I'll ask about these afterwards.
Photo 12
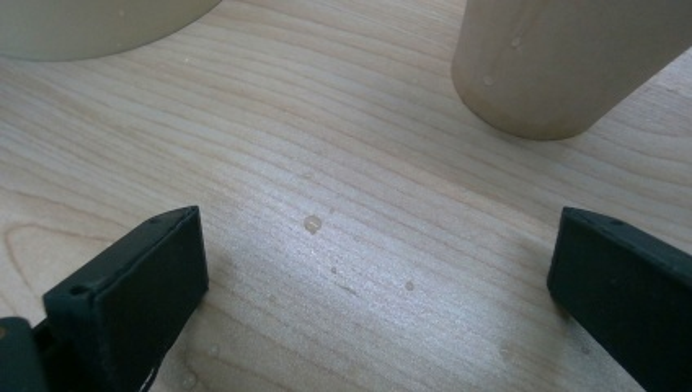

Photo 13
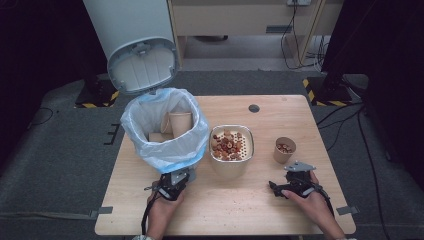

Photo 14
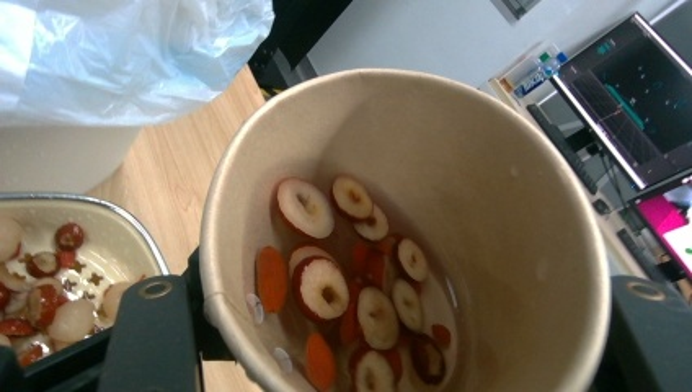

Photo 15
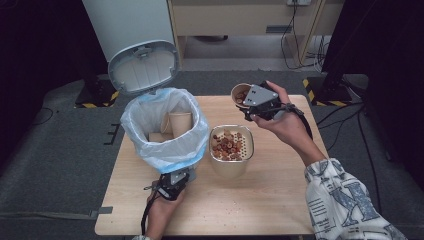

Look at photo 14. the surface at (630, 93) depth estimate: 135.2 centimeters
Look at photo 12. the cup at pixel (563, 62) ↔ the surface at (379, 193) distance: 5.9 centimeters
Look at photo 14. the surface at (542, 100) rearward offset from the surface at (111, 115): 149.2 centimeters
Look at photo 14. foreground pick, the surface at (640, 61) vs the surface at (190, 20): the surface at (190, 20)
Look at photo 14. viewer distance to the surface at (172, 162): 38.9 centimeters
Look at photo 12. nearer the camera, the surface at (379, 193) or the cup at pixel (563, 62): the cup at pixel (563, 62)
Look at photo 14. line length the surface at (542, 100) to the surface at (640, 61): 38.5 centimeters
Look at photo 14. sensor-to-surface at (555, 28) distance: 115.0 centimeters
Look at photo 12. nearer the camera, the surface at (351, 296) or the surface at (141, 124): the surface at (351, 296)
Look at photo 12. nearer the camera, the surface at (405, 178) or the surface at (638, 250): the surface at (638, 250)
